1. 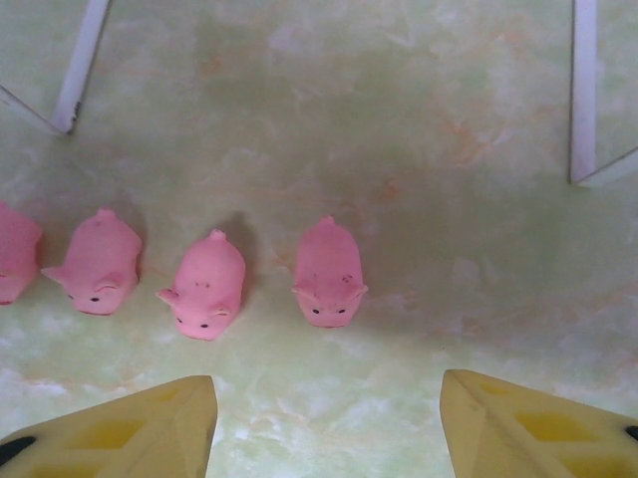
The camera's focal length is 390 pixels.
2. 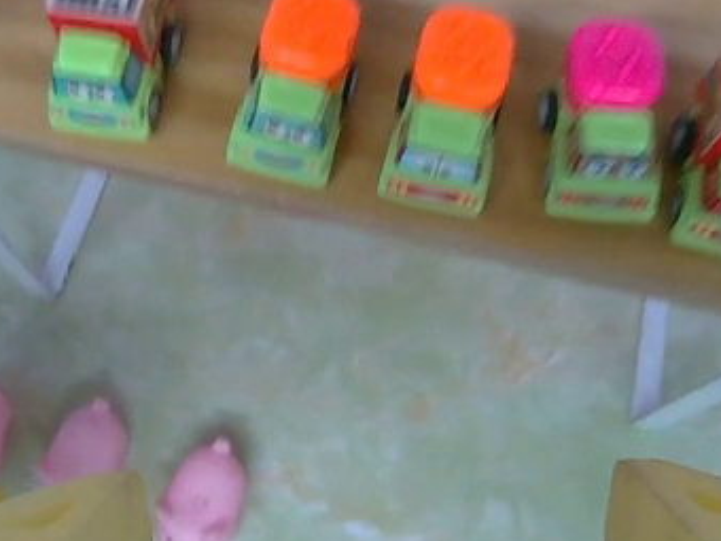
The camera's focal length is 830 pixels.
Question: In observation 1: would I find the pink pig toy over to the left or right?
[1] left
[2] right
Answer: 1

